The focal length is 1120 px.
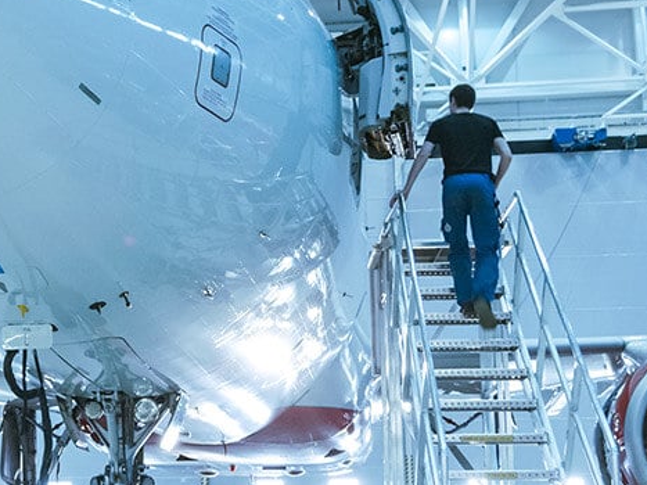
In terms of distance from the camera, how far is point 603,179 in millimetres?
20976

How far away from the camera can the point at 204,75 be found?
158 inches

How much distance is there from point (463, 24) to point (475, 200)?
14993 millimetres

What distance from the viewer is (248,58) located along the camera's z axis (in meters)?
4.34

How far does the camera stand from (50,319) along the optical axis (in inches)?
182

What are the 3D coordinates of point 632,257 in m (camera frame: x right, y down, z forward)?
(5.38, 0.27, 20.74)

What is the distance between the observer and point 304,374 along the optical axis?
7369 mm

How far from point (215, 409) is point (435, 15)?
15727 mm

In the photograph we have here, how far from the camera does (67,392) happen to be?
19.0ft

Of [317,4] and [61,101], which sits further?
[317,4]

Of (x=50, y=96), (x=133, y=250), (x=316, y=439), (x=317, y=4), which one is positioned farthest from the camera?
(x=317, y=4)

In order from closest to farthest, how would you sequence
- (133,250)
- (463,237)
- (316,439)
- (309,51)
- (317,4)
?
(133,250)
(309,51)
(463,237)
(316,439)
(317,4)

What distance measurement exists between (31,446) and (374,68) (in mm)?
2946

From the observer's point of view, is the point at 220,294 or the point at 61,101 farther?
the point at 220,294

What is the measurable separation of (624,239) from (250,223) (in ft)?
56.1

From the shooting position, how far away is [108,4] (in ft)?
12.0

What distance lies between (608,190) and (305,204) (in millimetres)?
16634

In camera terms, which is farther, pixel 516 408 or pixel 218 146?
pixel 516 408

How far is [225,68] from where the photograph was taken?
4.15 m

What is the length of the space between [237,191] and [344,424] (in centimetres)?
606

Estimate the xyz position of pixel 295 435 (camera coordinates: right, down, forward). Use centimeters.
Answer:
(-26, 175, 1016)

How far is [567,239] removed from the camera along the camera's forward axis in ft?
68.5

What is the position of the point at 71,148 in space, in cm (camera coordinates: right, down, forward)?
(-85, -32, 372)
